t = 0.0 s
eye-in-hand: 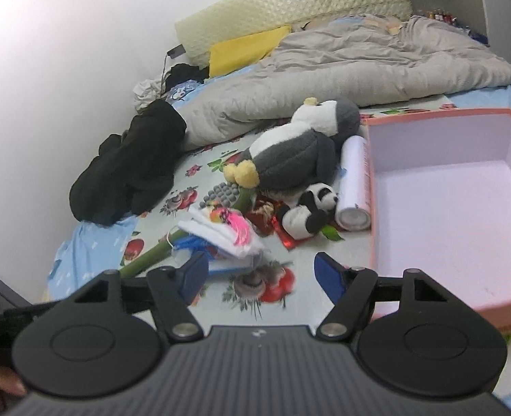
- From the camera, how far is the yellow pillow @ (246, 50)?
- 1505 mm
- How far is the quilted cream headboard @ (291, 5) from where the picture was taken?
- 1375 mm
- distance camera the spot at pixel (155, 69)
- 1871 mm
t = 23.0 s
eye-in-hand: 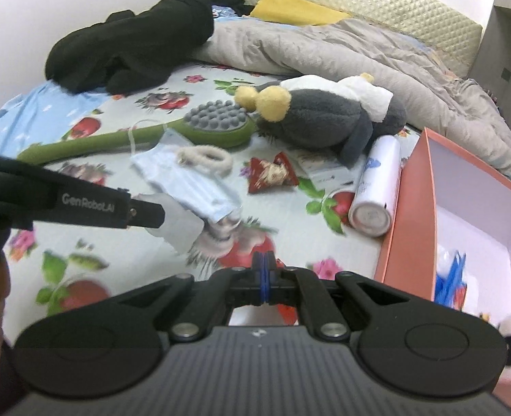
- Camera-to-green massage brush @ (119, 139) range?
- 353 mm
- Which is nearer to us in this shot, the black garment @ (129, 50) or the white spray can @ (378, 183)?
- the white spray can
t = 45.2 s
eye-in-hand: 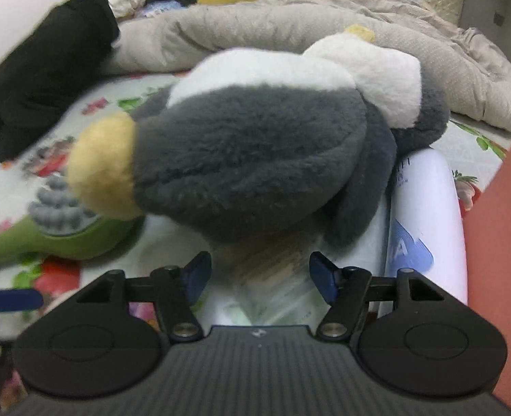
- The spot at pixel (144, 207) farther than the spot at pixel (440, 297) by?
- 45 mm
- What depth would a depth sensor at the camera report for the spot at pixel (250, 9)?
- 353 mm
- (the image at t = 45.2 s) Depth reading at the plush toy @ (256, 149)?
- 108 mm
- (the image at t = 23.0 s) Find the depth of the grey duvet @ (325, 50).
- 550 mm
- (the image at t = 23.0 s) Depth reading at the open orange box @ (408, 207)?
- 259 mm
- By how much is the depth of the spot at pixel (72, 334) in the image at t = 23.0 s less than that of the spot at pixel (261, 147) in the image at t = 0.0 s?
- 422 mm
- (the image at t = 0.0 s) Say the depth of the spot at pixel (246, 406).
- 35 mm
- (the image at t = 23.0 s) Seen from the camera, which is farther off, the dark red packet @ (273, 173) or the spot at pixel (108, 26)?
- the spot at pixel (108, 26)
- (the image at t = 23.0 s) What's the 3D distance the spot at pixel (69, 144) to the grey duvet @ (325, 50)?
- 623 mm
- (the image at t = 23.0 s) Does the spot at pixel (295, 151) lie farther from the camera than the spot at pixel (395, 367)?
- yes
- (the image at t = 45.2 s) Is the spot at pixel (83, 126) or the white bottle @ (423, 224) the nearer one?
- the white bottle @ (423, 224)
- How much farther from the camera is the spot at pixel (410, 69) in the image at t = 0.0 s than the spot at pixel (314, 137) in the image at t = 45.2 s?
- 426 mm
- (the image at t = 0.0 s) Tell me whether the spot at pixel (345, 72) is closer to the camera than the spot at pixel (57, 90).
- yes
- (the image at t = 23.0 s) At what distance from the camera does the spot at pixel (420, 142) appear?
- 308 mm
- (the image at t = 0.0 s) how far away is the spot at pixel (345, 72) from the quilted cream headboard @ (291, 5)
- 1325 mm
